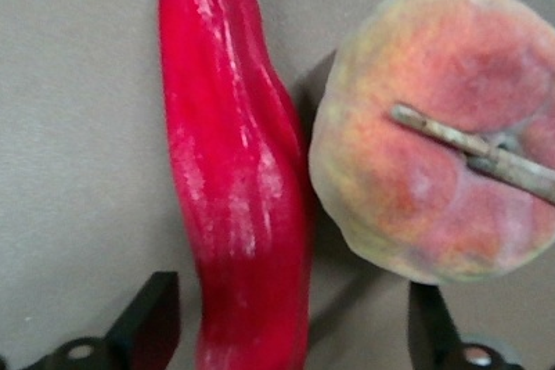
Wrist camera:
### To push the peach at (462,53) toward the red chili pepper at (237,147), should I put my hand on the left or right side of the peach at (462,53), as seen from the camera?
Right.

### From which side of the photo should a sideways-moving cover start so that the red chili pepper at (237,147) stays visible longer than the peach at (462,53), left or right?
Right.

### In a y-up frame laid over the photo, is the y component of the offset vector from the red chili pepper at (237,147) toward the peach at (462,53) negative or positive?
Positive.

